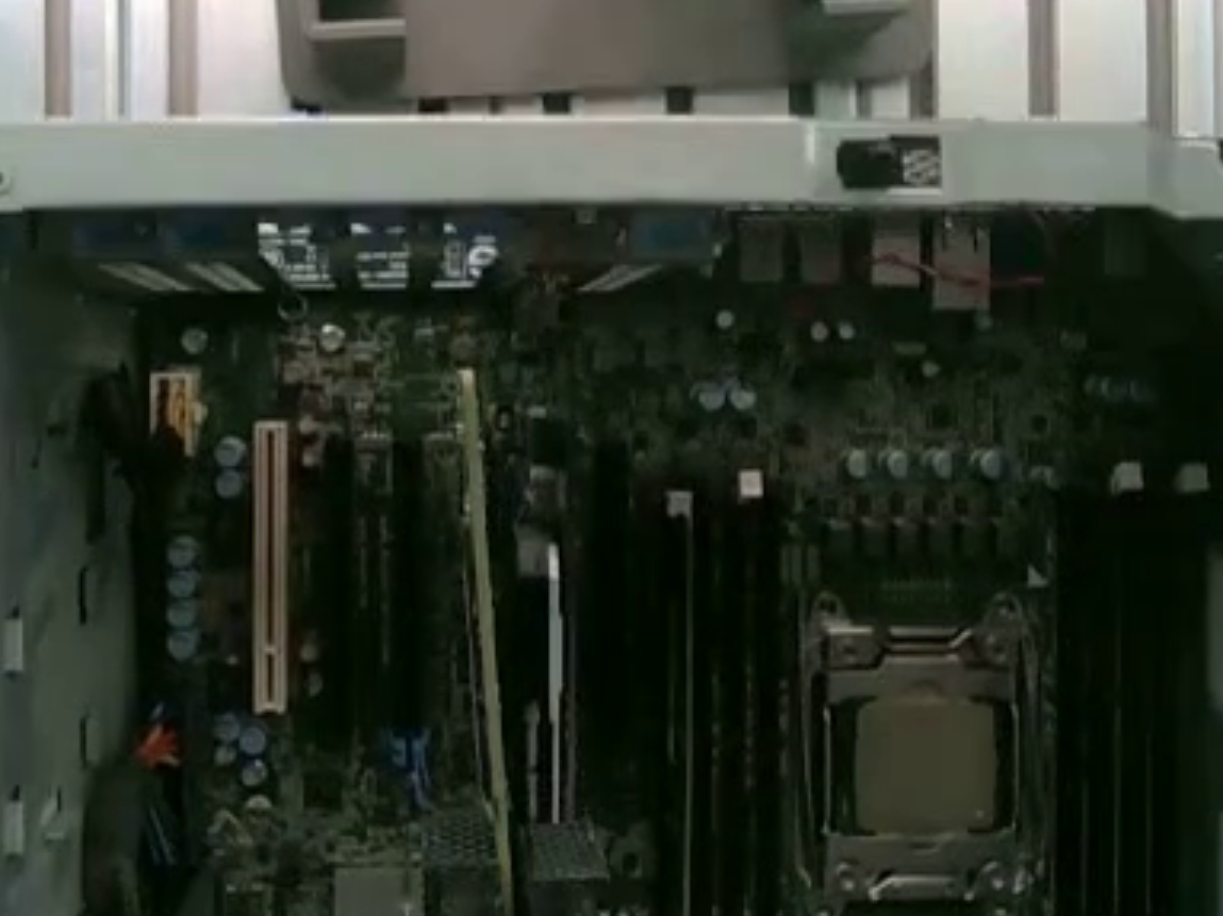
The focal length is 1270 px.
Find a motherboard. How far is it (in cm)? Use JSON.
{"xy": [831, 681], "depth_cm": 38.3}
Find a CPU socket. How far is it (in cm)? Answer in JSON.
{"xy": [918, 729], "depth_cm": 38.3}
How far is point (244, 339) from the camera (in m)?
0.39
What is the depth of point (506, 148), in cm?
23.5
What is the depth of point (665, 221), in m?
0.27
